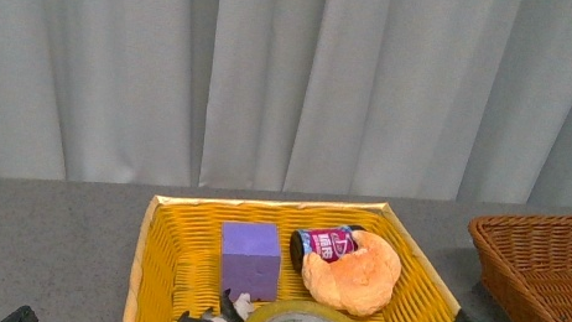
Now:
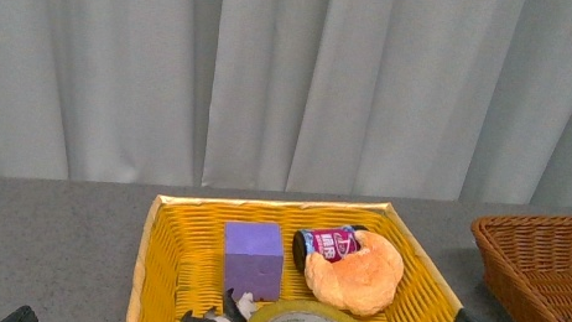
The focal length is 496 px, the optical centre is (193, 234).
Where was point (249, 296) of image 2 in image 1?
[246, 297]
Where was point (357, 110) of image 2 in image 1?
[354, 110]
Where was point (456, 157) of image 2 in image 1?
[453, 157]
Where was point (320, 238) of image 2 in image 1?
[317, 238]
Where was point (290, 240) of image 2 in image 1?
[287, 241]
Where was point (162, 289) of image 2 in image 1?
[159, 289]
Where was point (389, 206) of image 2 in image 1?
[386, 206]
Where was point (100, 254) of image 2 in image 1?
[97, 255]
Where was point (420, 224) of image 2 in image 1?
[417, 224]
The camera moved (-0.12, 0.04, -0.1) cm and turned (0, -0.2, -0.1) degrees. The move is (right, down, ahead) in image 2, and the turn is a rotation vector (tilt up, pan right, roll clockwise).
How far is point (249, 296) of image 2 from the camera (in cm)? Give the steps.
In image 1: (246, 297)
Lens distortion: small
Corrected for the turn = (246, 297) rotated by (0, 0.2, 0.1) degrees = (248, 297)
Shift in x = 248 − 249 = -1 px, too small to triangulate
Estimated depth ≈ 47.4 cm
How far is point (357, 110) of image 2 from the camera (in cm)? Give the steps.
In image 1: (354, 110)
Lens distortion: small
Corrected for the turn = (354, 110) rotated by (0, 0.2, 0.1) degrees = (356, 110)
Shift in x = 356 − 357 = -1 px, too small to triangulate
Estimated depth ≈ 65.7 cm
